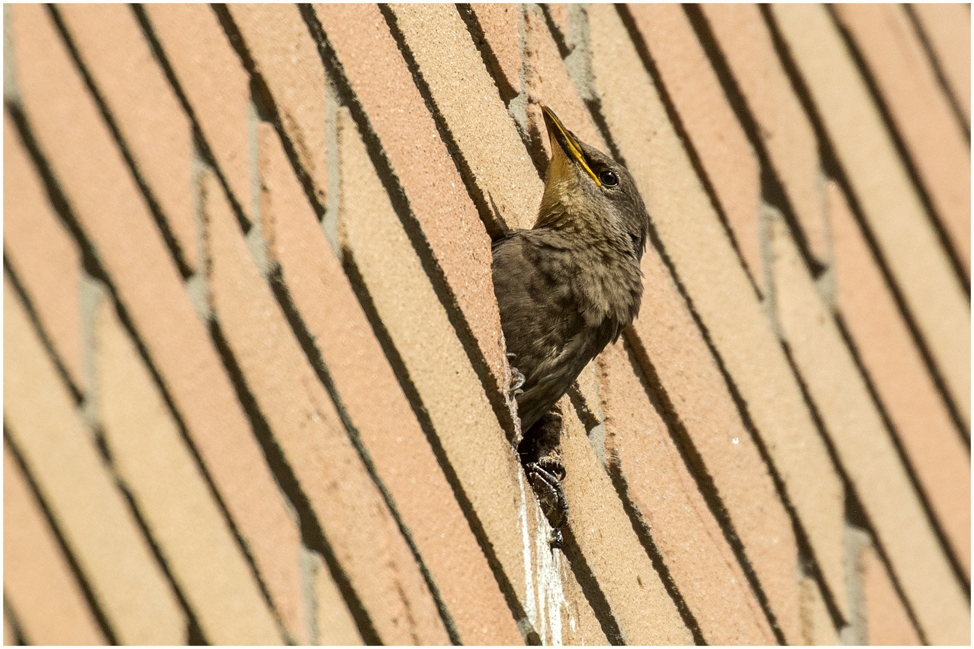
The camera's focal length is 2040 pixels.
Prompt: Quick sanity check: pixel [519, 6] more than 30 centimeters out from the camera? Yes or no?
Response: yes

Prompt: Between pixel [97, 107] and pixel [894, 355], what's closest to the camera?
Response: pixel [97, 107]

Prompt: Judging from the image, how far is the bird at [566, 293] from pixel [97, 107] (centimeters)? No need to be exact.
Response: roughly 25 centimeters

